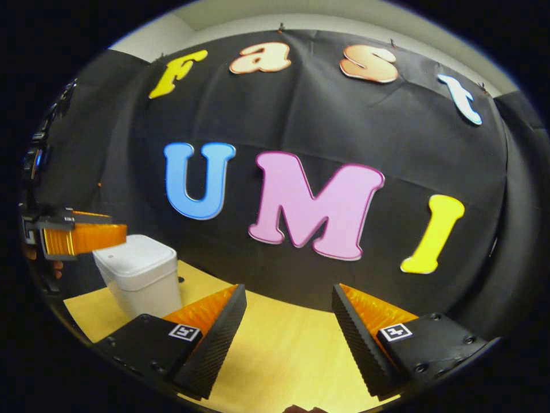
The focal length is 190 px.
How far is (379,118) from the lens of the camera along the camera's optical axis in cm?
37.6

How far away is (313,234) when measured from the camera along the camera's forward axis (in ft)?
1.672

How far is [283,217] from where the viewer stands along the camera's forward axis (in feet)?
1.758

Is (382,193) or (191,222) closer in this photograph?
(382,193)

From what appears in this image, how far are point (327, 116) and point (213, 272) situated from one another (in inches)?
31.97

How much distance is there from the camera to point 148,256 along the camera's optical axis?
38.5 centimetres

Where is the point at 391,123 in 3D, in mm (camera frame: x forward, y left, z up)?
(366, -303, 253)

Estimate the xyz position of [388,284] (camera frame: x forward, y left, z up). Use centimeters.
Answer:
(45.0, -35.4, -27.9)

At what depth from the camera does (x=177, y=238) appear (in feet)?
2.519

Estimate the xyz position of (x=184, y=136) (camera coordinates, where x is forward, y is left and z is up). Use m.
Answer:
(0.607, 0.353, 0.310)

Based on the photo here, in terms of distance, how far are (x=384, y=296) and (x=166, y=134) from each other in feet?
3.600

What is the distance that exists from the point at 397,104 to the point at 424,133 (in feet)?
0.383

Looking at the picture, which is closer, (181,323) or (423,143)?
(181,323)

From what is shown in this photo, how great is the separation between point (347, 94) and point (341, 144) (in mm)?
172

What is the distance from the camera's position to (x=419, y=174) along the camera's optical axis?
14.29 inches

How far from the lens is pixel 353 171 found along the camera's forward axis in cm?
43.4

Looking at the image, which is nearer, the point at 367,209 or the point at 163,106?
the point at 367,209

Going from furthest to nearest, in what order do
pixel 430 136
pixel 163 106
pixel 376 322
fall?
pixel 163 106, pixel 430 136, pixel 376 322

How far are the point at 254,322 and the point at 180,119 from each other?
0.909 metres

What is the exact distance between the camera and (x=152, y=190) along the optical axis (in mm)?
742

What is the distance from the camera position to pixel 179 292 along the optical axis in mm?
447

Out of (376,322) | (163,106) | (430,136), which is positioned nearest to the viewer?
(376,322)

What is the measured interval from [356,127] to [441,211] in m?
0.353
